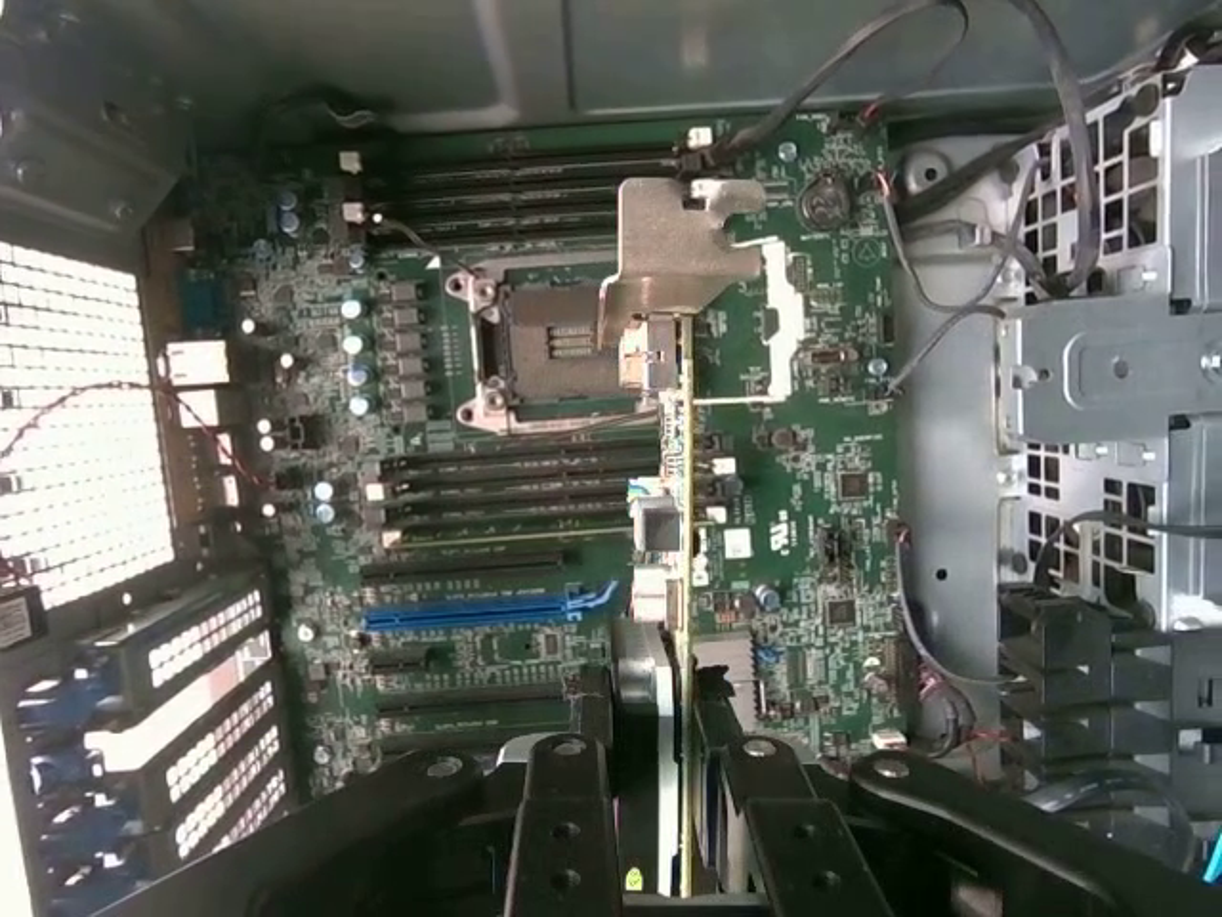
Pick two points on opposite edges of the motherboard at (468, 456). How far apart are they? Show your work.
Actual size ≈ 29.4 cm
Edge pixels: (218, 475), (892, 426)
Size in the image = sqrt((892 - 218)^2 + (475 - 426)^2) = 676 px
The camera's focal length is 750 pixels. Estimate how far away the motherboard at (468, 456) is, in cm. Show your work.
Depth = focal length * actual size / size in the image = 750 * 29.4 / 676 = 32.6 cm
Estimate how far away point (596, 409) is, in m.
0.331
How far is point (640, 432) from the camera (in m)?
0.331
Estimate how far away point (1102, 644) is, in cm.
26.9
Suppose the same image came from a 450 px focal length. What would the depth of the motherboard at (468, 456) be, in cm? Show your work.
Depth = focal length * actual size / size in the image = 450 * 29.4 / 676 = 19.6 cm
